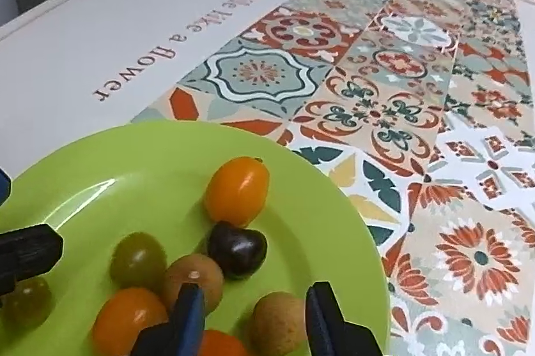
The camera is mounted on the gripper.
Does the dark cherry measure wider than 6 centimetres? Answer yes or no. Answer: No.
From the camera's view, to reach the green plate @ (71,195), which way must the orange tomato @ (237,190) travel horizontally? Answer: Left.
The dark cherry stays put; if you carried the green plate @ (71,195) there, would you move it right or left across the image? Answer: Right.
Should the green plate @ (71,195) go down or up in the frame in order to reach the dark cherry? Answer: Down.
